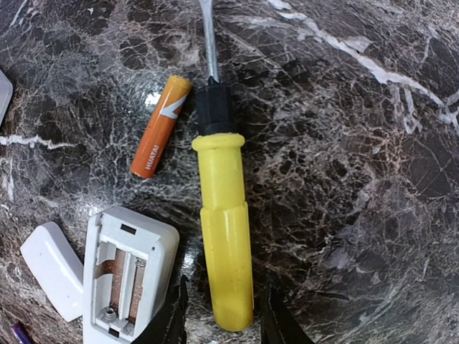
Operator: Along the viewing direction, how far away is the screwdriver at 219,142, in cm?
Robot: Somewhere near 8.2 centimeters.
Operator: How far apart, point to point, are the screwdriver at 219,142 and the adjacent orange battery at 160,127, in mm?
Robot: I get 26 millimeters.
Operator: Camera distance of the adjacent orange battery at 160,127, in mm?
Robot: Somewhere near 92 millimeters.
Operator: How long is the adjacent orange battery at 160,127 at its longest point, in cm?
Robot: It comes to about 4.2 centimeters.
